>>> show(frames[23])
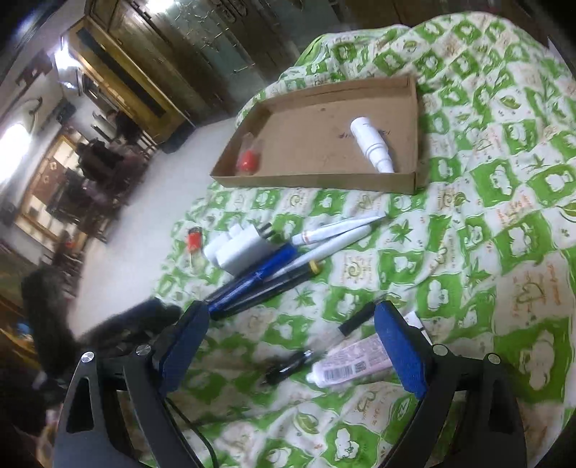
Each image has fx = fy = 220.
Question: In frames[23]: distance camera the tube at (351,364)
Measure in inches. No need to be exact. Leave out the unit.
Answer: 6

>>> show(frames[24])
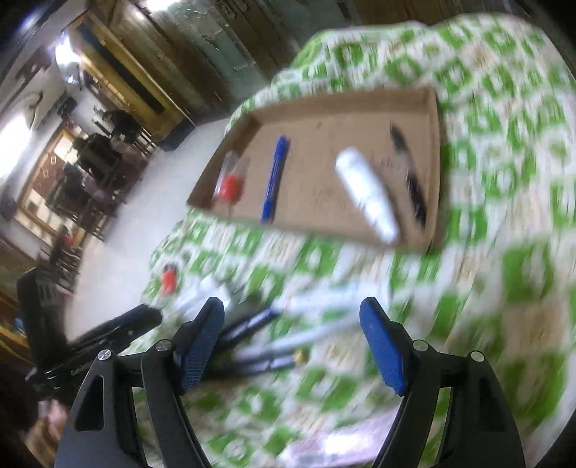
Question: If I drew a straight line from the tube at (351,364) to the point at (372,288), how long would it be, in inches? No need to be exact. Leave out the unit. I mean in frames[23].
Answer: 3

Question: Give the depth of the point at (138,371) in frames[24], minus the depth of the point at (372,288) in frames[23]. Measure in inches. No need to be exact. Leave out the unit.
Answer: -5

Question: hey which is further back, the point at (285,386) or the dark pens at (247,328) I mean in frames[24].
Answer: dark pens at (247,328)

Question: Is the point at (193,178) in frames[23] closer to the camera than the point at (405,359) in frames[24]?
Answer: no

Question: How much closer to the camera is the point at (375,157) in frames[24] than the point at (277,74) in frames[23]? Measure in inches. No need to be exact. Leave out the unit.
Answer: 38

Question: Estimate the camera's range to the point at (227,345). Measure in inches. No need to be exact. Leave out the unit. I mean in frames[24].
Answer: 8

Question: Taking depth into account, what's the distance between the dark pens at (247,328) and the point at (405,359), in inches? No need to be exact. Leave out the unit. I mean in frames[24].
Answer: 6

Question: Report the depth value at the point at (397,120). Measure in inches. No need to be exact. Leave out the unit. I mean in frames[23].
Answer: 10

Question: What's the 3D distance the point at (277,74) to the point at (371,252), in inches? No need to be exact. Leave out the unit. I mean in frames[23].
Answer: 60

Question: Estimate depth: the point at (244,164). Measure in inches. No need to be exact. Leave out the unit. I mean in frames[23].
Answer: 13

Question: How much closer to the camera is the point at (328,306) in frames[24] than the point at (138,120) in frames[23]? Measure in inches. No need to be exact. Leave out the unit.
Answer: 68

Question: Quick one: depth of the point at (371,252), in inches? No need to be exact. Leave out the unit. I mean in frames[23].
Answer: 8

